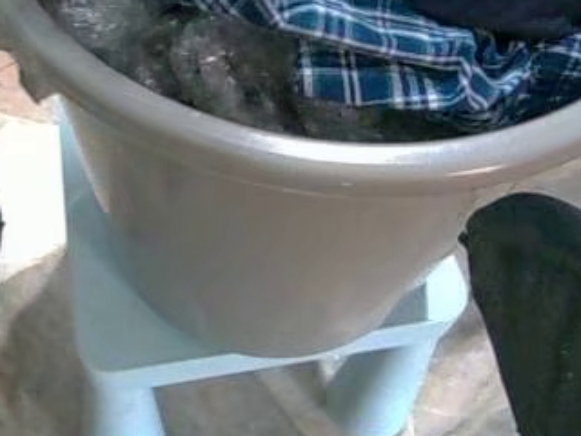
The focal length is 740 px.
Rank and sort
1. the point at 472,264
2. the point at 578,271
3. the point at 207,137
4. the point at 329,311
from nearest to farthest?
the point at 578,271, the point at 472,264, the point at 207,137, the point at 329,311

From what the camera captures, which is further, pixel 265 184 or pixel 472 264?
pixel 265 184

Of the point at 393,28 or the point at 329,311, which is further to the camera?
the point at 329,311

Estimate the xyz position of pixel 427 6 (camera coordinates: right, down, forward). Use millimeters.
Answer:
(48, -75, 271)

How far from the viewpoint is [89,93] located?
254 mm

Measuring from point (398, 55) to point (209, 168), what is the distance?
7.4 cm

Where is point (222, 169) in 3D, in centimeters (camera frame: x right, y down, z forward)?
(-2.4, -1.7, 25.3)

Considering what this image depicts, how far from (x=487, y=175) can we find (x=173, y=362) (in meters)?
0.331

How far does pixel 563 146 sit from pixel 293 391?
1.961ft

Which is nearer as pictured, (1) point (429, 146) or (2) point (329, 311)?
(1) point (429, 146)

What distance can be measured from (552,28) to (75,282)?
38.8 cm

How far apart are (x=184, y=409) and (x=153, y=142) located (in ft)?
1.930

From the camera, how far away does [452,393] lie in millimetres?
850

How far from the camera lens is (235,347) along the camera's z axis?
50.9 cm

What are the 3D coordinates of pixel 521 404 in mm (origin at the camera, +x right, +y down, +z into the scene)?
(28, 23, 98)

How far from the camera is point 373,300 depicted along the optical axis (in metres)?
0.445

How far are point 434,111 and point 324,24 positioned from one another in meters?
0.049

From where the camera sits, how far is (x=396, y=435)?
81.6 cm

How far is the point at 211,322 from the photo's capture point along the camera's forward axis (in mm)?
471

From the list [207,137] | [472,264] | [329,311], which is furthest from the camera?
[329,311]

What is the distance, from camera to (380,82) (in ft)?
0.857

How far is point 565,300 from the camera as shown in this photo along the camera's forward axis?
86 millimetres

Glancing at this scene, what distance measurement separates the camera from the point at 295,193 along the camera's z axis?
0.275m
